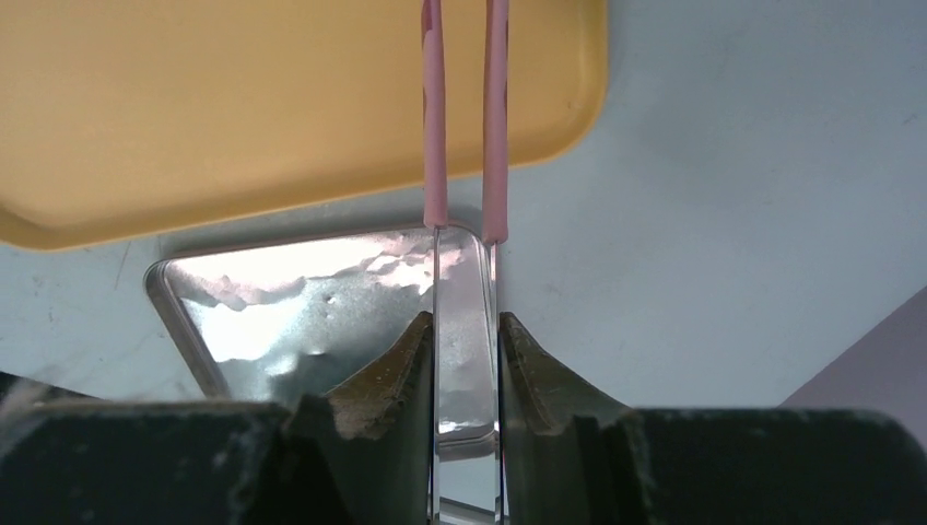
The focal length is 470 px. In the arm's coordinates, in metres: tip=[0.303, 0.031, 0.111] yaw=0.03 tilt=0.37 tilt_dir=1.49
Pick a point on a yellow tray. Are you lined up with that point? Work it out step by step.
Yellow tray: at (198, 112)
Going straight down, the gripper lands at: (457, 193)
Gap right in the picture ≈ -0.118 m
Gap up in the picture ≈ 0.046 m
Picture right, in the arm's axes = (cos(yaw), sin(yaw)) = (cos(0.03), sin(0.03)) = (1.000, 0.030)
Picture up, in the arm's axes = (-sin(yaw), cos(yaw)) = (-0.030, 1.000)
Move = gap right * picture right + gap up * picture up = -0.118 * (1.000, 0.030) + 0.046 * (-0.030, 1.000) = (-0.119, 0.042) m
Target = tip + move = (0.303, 0.031) + (-0.119, 0.042) = (0.184, 0.073) m
Length of the move = sqrt((-0.119)^2 + 0.042^2) = 0.126 m
Lined up (within 0.02 m)? 0.126 >= 0.02, so no
